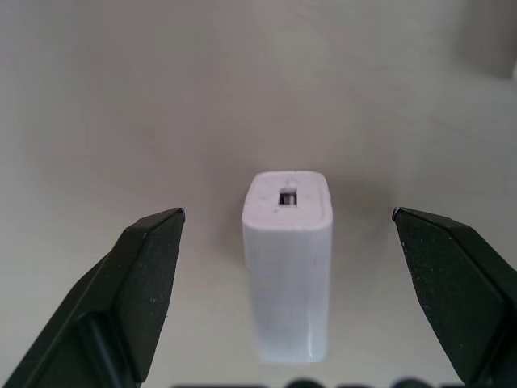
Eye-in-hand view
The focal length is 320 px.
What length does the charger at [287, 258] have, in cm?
5.8 cm
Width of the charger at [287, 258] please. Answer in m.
0.022 m
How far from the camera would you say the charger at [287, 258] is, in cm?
8.0 cm
